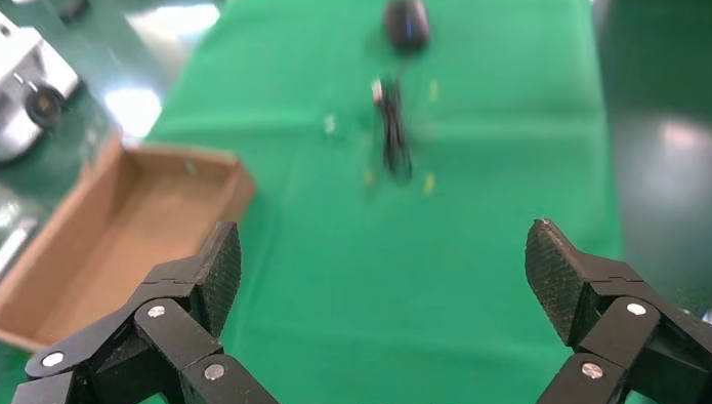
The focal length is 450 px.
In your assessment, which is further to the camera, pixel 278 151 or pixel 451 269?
pixel 278 151

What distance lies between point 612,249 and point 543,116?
0.622 ft

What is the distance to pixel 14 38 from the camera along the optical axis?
6.080 ft

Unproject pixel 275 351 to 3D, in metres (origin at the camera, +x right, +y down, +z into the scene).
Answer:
(-0.074, 0.137, 0.407)

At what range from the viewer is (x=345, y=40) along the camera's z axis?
69.0 centimetres

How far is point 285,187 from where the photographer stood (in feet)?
1.746

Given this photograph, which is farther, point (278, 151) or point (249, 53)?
point (249, 53)

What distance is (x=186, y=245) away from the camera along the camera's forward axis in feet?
1.640

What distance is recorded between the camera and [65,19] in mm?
2624

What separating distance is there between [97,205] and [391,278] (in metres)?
0.356

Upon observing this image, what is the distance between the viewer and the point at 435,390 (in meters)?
0.358

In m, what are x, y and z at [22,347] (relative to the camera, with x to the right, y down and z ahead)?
(-0.333, 0.145, 0.437)

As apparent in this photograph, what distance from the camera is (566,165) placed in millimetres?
475

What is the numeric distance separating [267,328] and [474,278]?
0.659 ft

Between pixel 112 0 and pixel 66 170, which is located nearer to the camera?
pixel 66 170

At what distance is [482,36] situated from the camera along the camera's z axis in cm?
63.6

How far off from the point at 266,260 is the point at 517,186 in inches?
10.88
